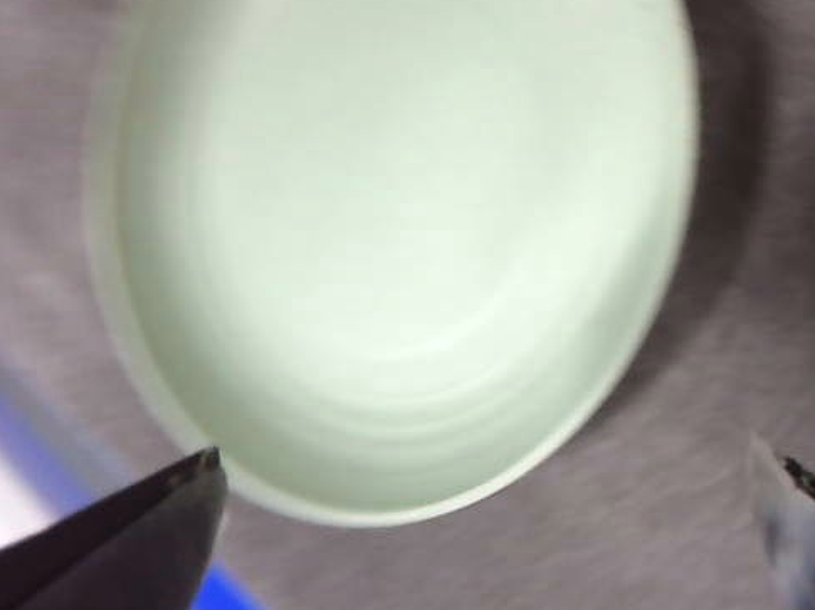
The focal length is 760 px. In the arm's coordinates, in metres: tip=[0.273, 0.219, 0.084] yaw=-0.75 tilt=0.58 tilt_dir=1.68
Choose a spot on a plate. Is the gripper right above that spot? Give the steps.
Plate: at (392, 160)
Where the gripper would land: (617, 420)
Offset right in the picture ≈ -0.067 m
Offset up in the picture ≈ 0.072 m
Picture right, in the arm's axes = (cos(yaw), sin(yaw)) = (cos(-0.75), sin(-0.75)) = (0.732, -0.682)
Picture up, in the arm's axes = (-sin(yaw), cos(yaw)) = (0.682, 0.732)
Move = offset right × picture right + offset up × picture up = -0.067 × (0.732, -0.682) + 0.072 × (0.682, 0.732) = (0.000, 0.098) m
Goal = tip + move = (0.273, 0.219) + (0.000, 0.098) = (0.273, 0.317) m
Length of the move = √(0.000² + 0.098²) = 0.098 m
Lined up (within 0.02 m)? 0.098 ≥ 0.02, so no
